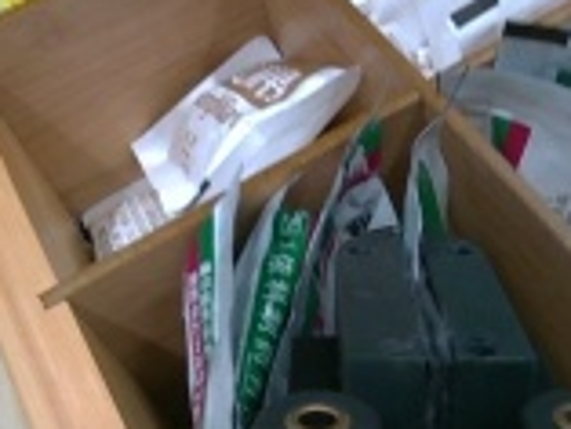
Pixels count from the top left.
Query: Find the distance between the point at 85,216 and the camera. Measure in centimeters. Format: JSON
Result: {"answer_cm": 21}
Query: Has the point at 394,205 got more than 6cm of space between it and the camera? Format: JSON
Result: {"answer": true}
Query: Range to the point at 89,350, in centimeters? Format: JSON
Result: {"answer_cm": 12}
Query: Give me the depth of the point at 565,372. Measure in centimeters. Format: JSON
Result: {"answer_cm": 13}
